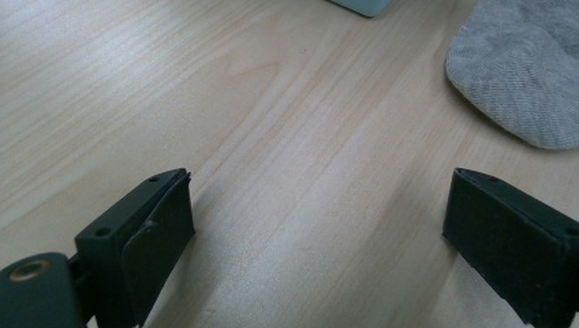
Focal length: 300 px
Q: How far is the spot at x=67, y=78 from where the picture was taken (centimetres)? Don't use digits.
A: thirteen centimetres
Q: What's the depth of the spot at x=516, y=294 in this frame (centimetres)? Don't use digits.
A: seven centimetres
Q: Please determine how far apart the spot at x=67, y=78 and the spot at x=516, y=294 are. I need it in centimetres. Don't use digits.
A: eighteen centimetres
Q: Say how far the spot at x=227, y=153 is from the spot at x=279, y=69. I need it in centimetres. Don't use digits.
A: five centimetres
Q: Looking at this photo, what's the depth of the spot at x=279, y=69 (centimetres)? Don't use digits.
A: fourteen centimetres
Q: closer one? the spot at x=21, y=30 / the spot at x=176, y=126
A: the spot at x=176, y=126
